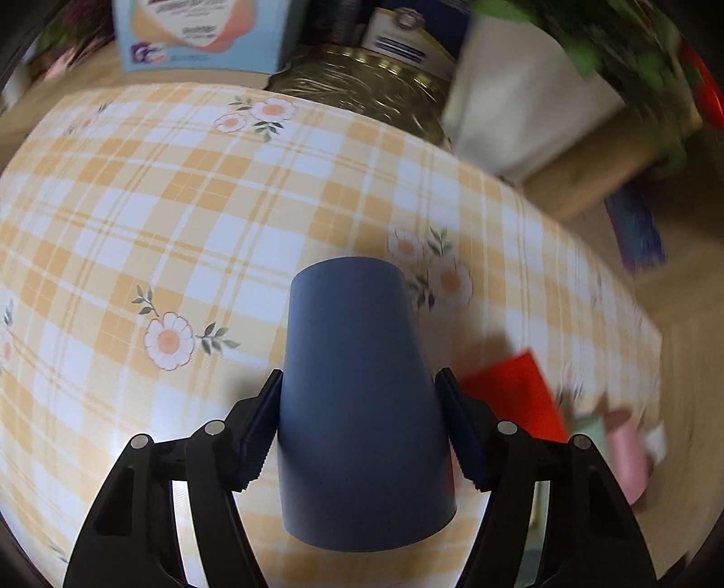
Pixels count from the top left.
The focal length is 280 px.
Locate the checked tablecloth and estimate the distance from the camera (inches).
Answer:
(181, 217), 5.6 inches
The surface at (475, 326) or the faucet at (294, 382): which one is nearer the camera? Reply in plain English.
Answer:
I'd need a view that shows the faucet, and this one doesn't.
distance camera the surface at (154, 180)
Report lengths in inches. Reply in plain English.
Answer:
It's roughly 5.6 inches from the lens.
